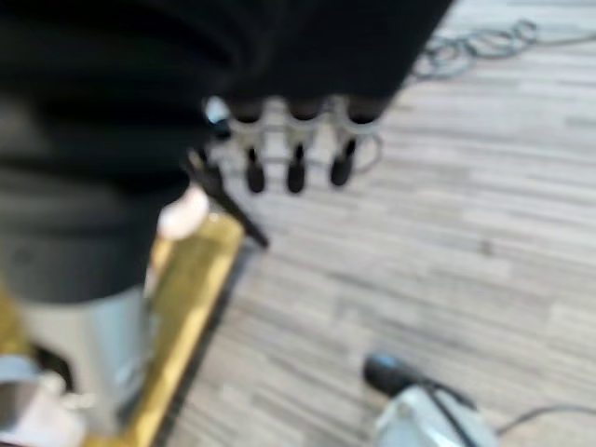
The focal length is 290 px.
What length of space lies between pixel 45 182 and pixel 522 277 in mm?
740

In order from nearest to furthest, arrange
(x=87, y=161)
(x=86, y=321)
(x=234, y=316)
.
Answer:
1. (x=87, y=161)
2. (x=86, y=321)
3. (x=234, y=316)

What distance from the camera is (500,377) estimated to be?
52.6 cm

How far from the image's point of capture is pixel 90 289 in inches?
3.93

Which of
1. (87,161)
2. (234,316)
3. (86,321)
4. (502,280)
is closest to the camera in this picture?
(87,161)

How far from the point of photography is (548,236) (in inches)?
23.59

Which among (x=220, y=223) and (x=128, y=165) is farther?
(x=220, y=223)

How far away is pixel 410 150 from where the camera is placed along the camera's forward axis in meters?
0.77

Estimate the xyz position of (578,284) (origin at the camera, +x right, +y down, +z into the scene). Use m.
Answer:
(0.557, 0.088, 0.551)

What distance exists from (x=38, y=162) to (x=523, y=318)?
722mm

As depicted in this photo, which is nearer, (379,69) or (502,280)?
(379,69)

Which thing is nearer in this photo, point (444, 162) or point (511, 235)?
point (511, 235)

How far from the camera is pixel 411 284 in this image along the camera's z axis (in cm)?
63.2

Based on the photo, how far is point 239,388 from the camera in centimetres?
63.6

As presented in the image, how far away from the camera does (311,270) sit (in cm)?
70.5

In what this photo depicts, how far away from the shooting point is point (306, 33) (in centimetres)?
7.0

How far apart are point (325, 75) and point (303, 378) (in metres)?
0.63

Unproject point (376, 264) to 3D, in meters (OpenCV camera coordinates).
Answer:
(0.211, 0.062, 0.668)

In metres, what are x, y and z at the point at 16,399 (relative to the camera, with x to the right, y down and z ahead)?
(-0.352, 0.212, 0.382)

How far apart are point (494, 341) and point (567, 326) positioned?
0.13 m

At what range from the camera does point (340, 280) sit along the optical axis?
0.68 m

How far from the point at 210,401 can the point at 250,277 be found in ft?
0.93

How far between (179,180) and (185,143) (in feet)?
0.05
